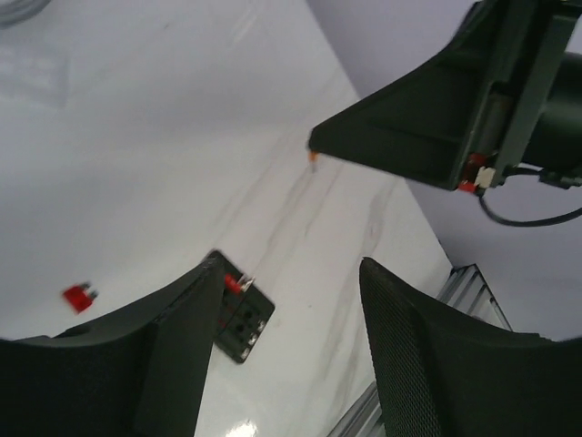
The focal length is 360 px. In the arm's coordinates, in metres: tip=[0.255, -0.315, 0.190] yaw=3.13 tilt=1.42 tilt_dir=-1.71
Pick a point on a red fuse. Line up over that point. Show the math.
Red fuse: at (77, 295)
Going straight down, the gripper lands at: (133, 331)
Offset right in the image ≈ -0.045 m
Offset up in the image ≈ 0.019 m
Image right, in the arm's axes = (cos(yaw), sin(yaw)) = (cos(3.13), sin(3.13)) = (-1.000, 0.012)
Image up, in the arm's axes = (-sin(yaw), cos(yaw)) = (-0.012, -1.000)
Move = offset right × image right + offset up × image up = -0.045 × (-1.000, 0.012) + 0.019 × (-0.012, -1.000) = (0.045, -0.020) m
New position = tip + move = (0.255, -0.315) + (0.045, -0.020) = (0.300, -0.335) m
Length of the move = √(0.045² + (-0.020)²) = 0.049 m
Lined up to begin with (within 0.02 m)? 0.049 ≥ 0.02, so no
